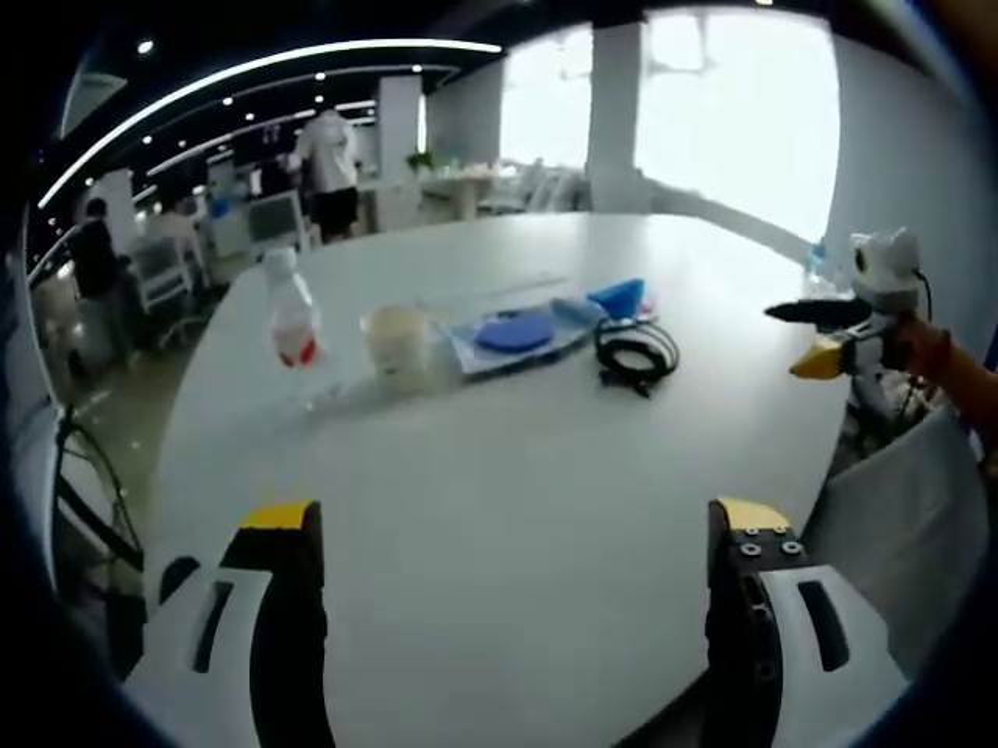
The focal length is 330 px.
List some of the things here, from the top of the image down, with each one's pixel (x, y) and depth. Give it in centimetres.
1. green potted plant: [417, 161], 296.6 cm
2. office chair: [566, 190], 232.9 cm
3. computer monitor: [276, 220], 150.4 cm
4. blue plastic object: [621, 301], 50.3 cm
5. clear plastic bottle: [295, 320], 25.6 cm
6. blue round object: [526, 332], 43.1 cm
7. black coiled cable: [612, 337], 46.0 cm
8. beige cup: [398, 338], 30.0 cm

